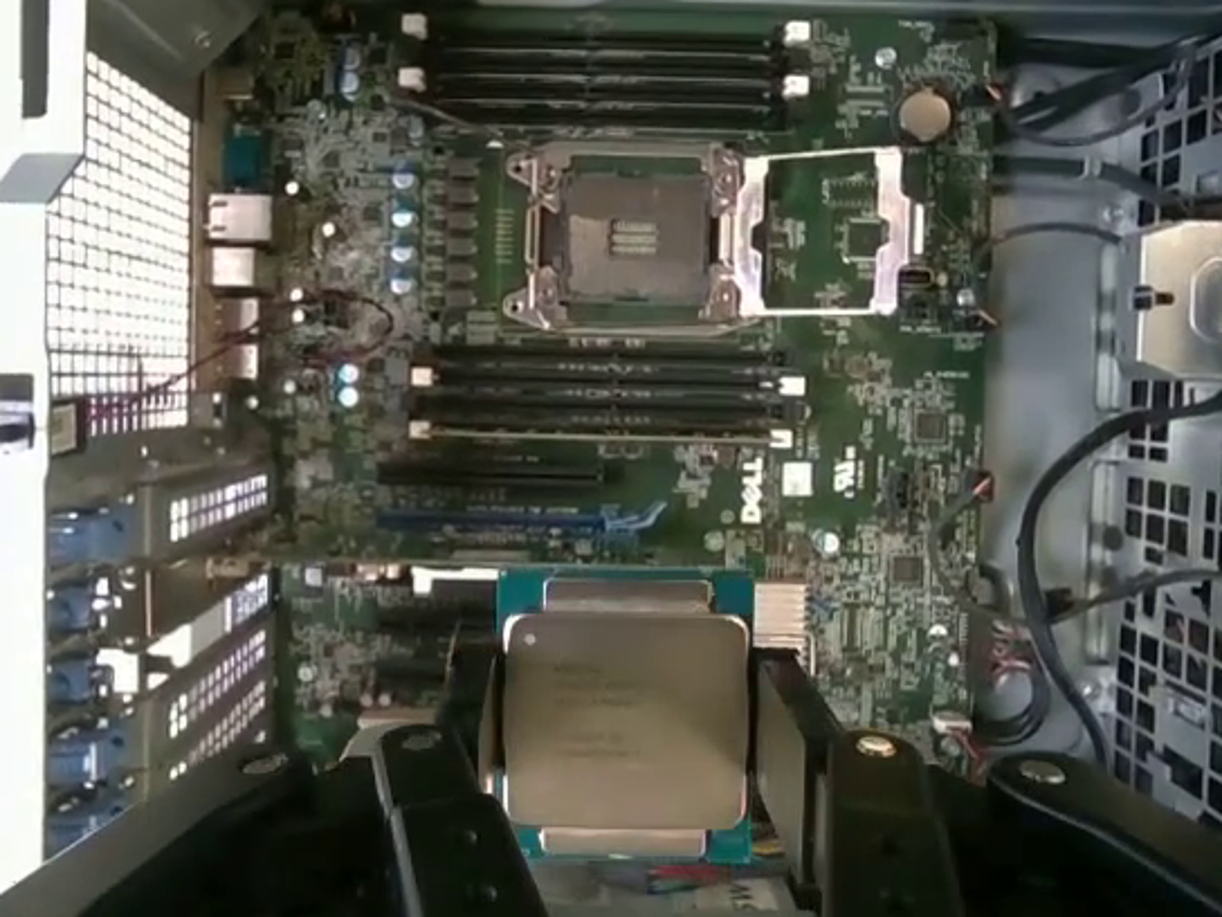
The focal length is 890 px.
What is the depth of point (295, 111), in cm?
35.6
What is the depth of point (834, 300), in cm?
35.8
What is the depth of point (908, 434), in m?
0.361
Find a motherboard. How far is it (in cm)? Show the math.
Position in the image: (623, 284)
Edges: (265, 386), (980, 377)
Span in pixels = √((980 − 265)² + (386 − 377)²) = 715 px
Physical span ≈ 28.9 cm
Depth = focal length × physical span ÷ span in pixels = 890 × 28.9 ÷ 715 = 36.0 cm
